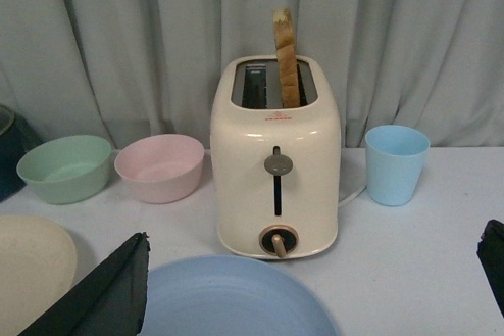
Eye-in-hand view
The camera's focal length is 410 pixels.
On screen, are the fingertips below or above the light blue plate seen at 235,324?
above
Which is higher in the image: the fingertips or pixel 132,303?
the fingertips
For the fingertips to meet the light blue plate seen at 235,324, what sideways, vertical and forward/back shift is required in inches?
1.4 in to the left, then 10.2 in down, then 6.4 in forward
